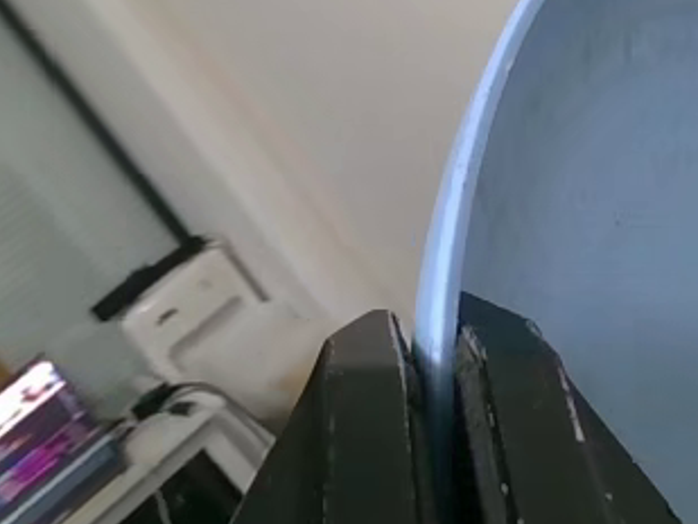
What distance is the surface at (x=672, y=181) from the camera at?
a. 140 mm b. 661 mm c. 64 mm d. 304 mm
a

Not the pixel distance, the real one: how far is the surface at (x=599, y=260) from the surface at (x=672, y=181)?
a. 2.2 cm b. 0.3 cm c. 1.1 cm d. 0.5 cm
a

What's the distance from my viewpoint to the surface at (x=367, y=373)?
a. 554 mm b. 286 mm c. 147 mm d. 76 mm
d

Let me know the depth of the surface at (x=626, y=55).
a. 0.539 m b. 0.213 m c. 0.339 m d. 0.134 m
d

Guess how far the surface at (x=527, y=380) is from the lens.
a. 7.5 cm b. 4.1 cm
a

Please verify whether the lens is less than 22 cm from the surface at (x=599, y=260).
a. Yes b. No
a

